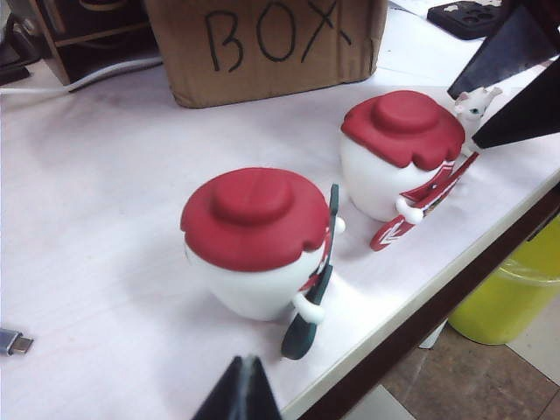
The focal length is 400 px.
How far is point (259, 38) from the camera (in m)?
0.330
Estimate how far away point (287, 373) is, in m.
0.187
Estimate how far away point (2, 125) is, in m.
0.345
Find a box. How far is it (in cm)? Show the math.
Location: (230, 52)
Edge pixels: (162, 53), (377, 53)
Size in the image = 377 - 162 = 215 px
Physical size ≈ 19.1 cm
Depth = focal length × physical size / size in the image = 400 × 19.1 / 215 = 35.5 cm
